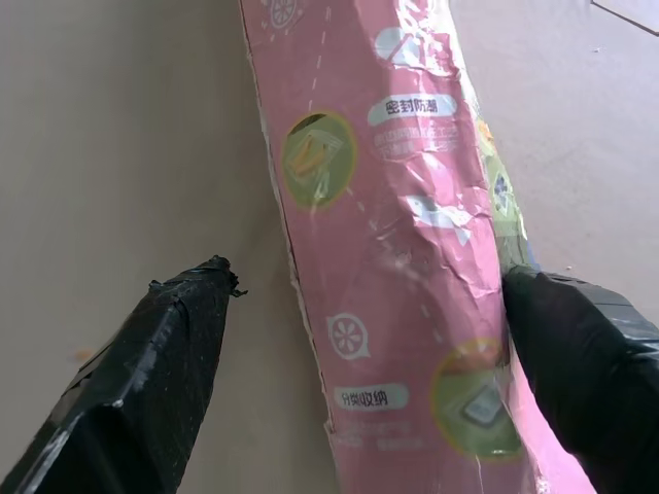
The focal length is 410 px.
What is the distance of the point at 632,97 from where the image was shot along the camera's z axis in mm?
173

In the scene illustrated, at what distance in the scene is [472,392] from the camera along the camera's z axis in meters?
0.080

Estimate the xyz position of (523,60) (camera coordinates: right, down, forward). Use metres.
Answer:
(0.085, -0.080, 0.172)

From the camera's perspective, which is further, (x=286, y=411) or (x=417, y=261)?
(x=286, y=411)

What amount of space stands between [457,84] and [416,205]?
0.039 meters

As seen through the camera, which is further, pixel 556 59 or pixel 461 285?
pixel 556 59

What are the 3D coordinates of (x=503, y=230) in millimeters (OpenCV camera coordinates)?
(44, -5, 101)

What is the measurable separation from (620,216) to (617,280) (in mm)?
27

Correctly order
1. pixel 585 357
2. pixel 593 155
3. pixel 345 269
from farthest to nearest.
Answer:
1. pixel 593 155
2. pixel 345 269
3. pixel 585 357

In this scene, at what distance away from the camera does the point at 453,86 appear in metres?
0.099

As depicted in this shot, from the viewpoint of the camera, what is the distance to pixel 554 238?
0.150 m

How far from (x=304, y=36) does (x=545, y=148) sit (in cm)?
11.0

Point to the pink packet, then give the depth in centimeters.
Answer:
(396,238), 8.3 centimeters

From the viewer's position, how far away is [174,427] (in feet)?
0.218

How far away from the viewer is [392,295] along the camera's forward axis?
0.083 m

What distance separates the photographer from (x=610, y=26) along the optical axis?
0.597 ft

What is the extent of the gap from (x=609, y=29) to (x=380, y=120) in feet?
0.536

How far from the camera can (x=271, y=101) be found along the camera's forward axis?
0.113 metres
